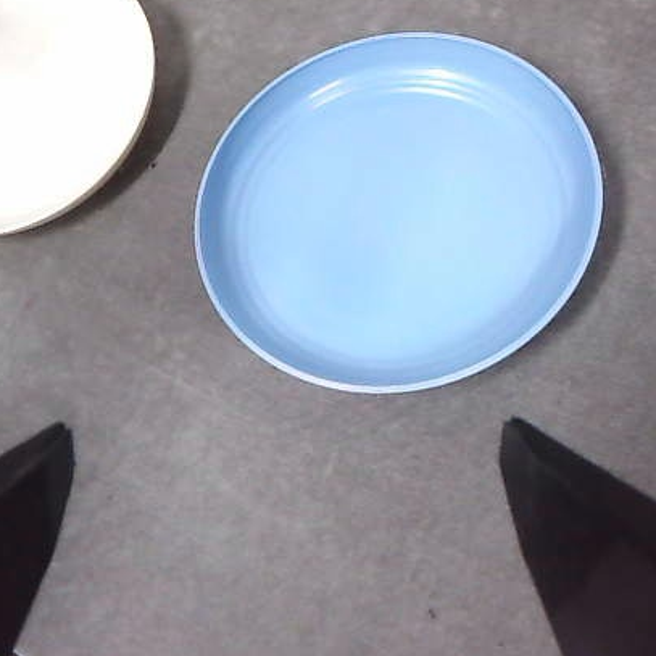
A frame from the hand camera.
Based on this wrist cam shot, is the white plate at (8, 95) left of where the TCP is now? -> yep
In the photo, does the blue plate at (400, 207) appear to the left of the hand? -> nope
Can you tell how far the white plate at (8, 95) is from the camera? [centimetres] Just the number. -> 48.9
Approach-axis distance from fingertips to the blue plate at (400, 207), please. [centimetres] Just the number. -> 26.1
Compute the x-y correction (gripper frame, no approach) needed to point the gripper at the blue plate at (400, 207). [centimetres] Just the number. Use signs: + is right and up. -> [5.9, -3.4]
